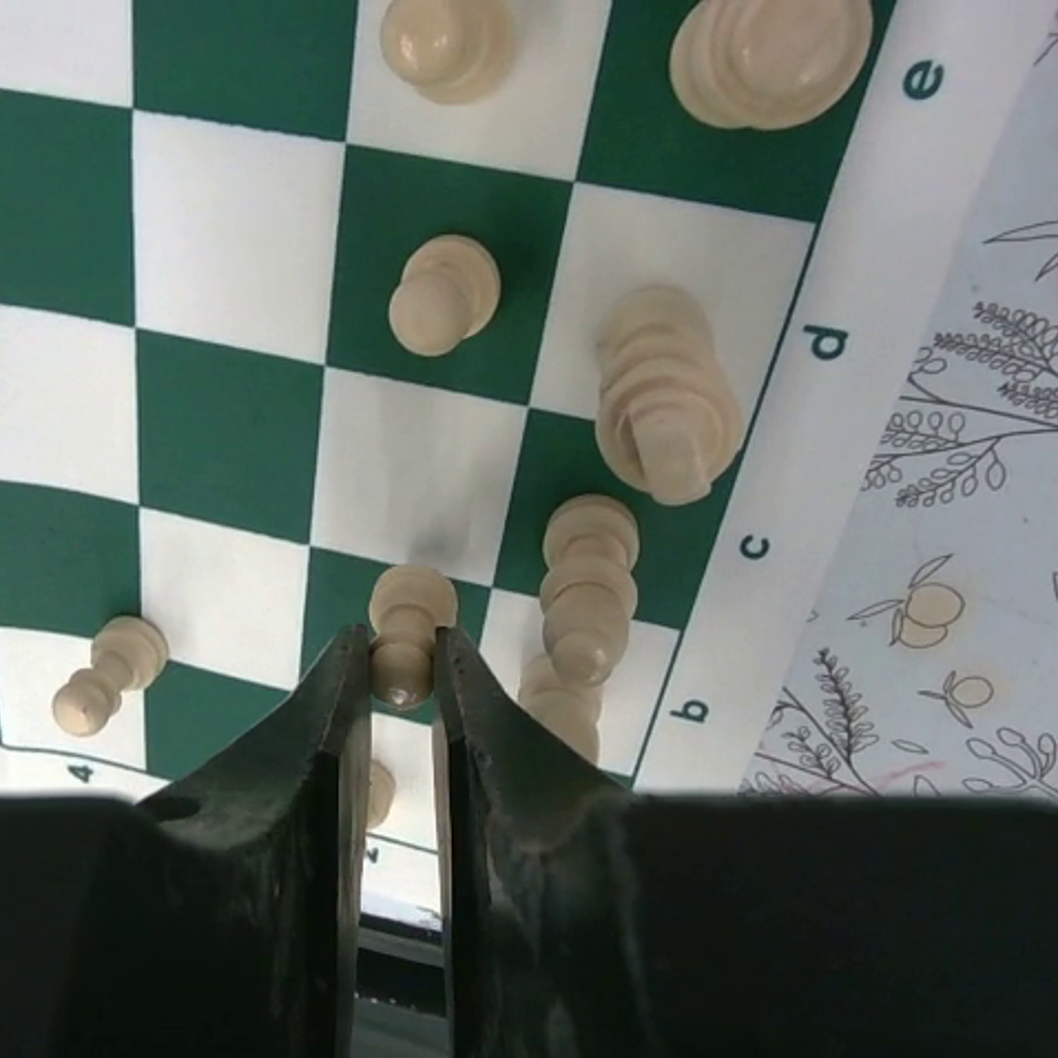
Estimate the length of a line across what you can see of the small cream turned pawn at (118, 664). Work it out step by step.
Actual span ≈ 2.8 cm
Edges: (58, 724), (154, 629)
Span in pixels = √((154 − 58)² + (724 − 629)²) = 135 px
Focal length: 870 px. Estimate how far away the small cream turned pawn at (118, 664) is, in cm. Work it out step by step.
Distance from the camera = focal length × actual span ÷ span in pixels = 870 × 2.8 ÷ 135 = 18.0 cm
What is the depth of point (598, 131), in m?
0.130
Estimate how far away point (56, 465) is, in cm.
17.8
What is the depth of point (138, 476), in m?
0.175
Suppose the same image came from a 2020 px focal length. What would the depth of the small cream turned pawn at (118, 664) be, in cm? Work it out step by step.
Distance from the camera = focal length × actual span ÷ span in pixels = 2020 × 2.8 ÷ 135 = 41.9 cm
